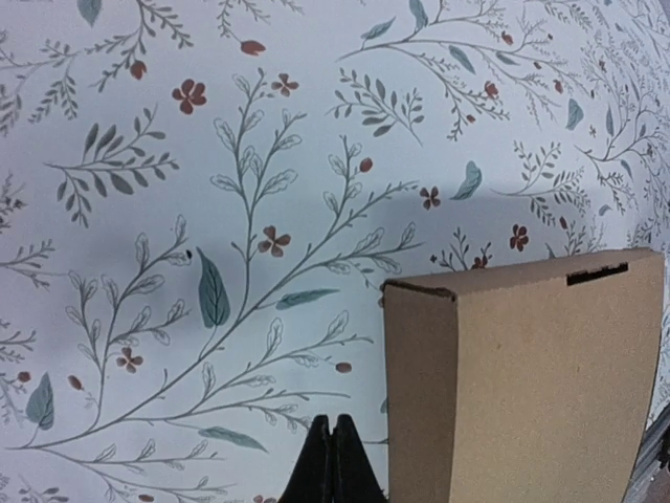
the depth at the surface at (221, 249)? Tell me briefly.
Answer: 15.2 centimetres or so.
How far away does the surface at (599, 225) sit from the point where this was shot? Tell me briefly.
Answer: The depth is 22.5 centimetres.
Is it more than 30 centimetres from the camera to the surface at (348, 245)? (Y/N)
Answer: N
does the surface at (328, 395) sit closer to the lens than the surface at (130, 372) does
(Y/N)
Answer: N
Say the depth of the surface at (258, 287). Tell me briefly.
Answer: Maybe 15.6 centimetres.
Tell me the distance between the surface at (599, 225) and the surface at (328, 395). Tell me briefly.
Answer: About 23.6 centimetres.
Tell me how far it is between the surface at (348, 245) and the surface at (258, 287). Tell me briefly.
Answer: Close to 4.6 centimetres.
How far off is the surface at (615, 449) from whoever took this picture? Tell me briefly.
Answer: Around 15.1 centimetres.
